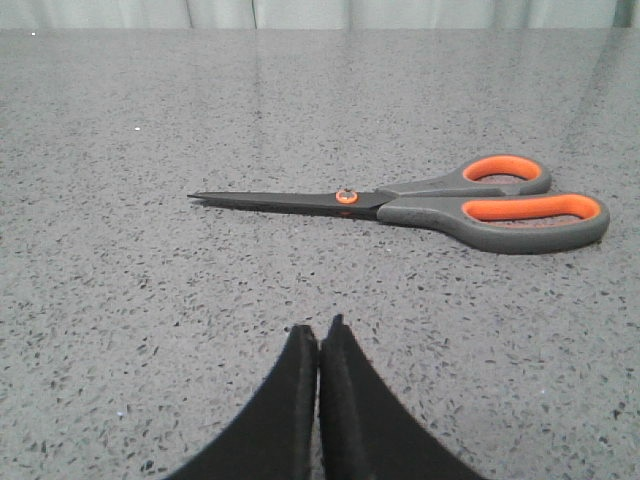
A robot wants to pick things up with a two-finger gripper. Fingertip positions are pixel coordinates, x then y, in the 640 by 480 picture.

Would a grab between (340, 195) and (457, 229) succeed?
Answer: No

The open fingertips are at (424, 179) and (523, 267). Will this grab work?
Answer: Yes

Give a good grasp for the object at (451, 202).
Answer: [[374, 185], [407, 241]]

